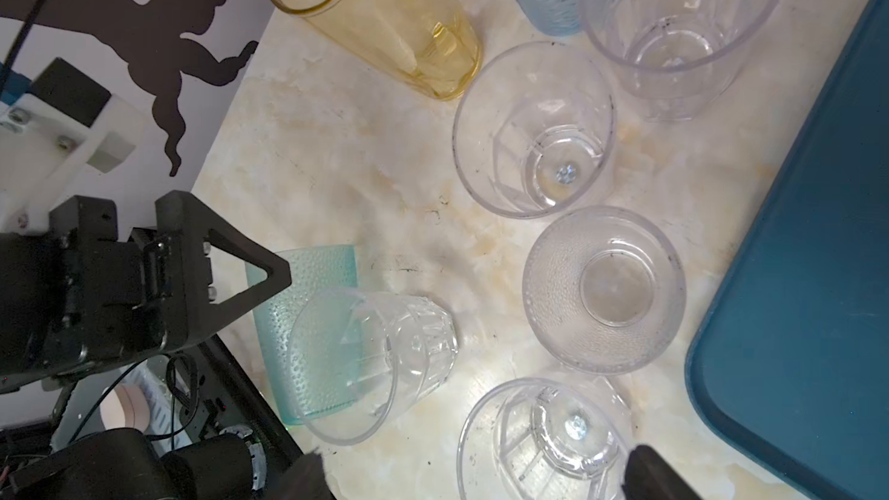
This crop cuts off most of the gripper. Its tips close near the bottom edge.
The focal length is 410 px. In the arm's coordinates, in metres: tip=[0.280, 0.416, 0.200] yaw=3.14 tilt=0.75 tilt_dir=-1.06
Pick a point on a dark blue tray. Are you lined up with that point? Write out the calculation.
Dark blue tray: pixel (881, 358)
Going straight down, the gripper lands at: (601, 379)
Gap right in the picture ≈ 0.136 m
Gap up in the picture ≈ 0.017 m
Picture right, in the arm's axes = (cos(yaw), sin(yaw)) = (cos(3.14), sin(3.14)) = (-1.000, 0.002)
Picture up, in the arm's axes = (-sin(yaw), cos(yaw)) = (-0.002, -1.000)
Move = gap right × picture right + gap up × picture up = 0.136 × (-1.000, 0.002) + 0.017 × (-0.002, -1.000) = (-0.136, -0.017) m
Target = tip + move = (0.280, 0.416) + (-0.136, -0.017) = (0.144, 0.399) m
Length of the move = √((-0.136)² + (-0.017)²) = 0.137 m
Lined up (within 0.02 m)? 0.137 ≥ 0.02, so no
